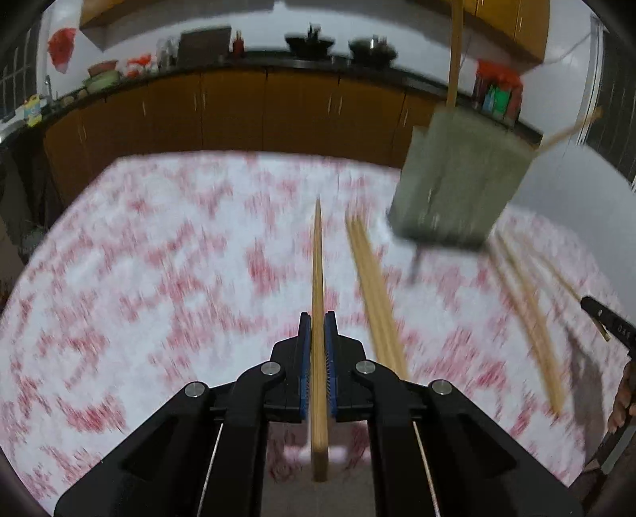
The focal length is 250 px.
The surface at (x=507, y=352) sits 170 millimetres from the camera.
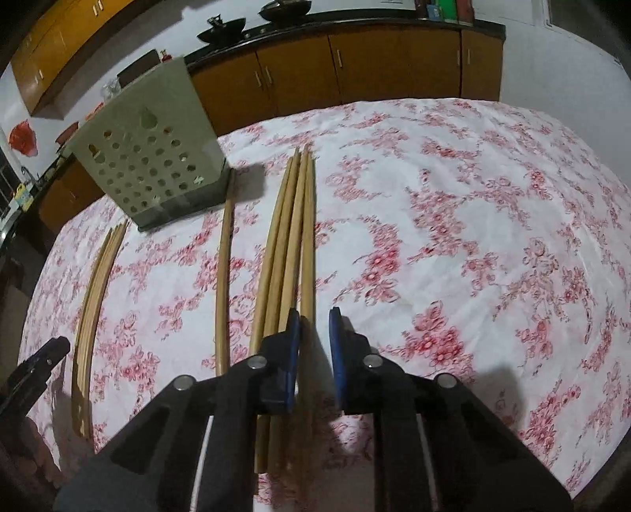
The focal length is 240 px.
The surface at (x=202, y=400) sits 61 millimetres from the camera.
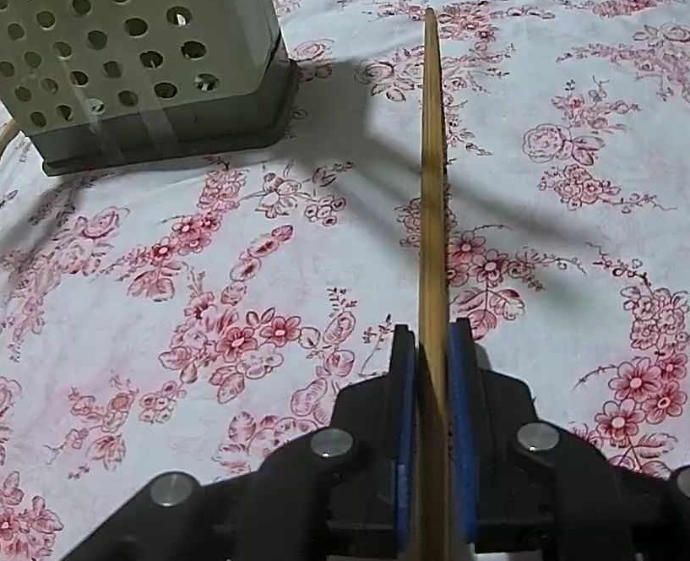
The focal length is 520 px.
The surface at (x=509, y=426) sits 82 millimetres from the camera.
